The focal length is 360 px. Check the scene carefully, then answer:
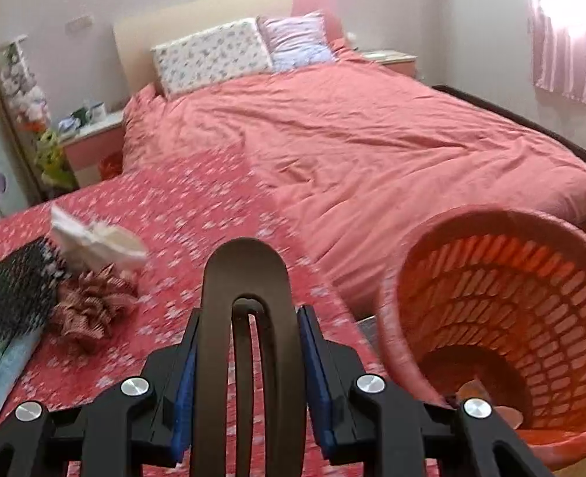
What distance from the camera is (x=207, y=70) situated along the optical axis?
6.018ft

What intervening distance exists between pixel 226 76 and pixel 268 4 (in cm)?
61.0

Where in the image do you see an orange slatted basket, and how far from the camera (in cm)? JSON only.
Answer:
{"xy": [517, 328], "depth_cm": 38.9}

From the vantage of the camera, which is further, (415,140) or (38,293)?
(415,140)

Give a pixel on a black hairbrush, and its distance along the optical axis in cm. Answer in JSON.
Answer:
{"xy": [22, 293], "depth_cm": 24.4}

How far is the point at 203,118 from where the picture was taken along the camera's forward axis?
144.5cm

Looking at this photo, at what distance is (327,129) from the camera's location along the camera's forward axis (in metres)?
1.214

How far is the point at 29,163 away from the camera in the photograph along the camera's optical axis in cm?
187.0

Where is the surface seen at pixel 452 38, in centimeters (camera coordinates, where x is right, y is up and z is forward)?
(139.6, 165.9, 249.2)

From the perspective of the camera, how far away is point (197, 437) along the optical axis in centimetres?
7.5

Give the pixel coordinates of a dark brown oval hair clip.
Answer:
(246, 403)

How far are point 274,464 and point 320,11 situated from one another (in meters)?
2.536

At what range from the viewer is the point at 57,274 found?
0.894ft

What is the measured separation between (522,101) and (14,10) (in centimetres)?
351.2

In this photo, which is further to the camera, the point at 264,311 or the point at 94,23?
the point at 94,23

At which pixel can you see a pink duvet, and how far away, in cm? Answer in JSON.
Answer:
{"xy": [371, 140], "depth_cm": 110.4}

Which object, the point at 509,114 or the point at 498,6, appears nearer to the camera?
the point at 498,6

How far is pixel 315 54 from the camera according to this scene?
1.999m

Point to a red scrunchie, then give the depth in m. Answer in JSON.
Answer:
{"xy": [92, 310], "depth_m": 0.247}

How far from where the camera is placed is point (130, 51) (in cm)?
177.1

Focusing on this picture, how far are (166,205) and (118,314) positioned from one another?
17.2 cm

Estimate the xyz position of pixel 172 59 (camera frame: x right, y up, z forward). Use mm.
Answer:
(-662, 1015, 1774)

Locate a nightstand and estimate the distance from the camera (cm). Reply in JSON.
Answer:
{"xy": [92, 140], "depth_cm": 173.0}
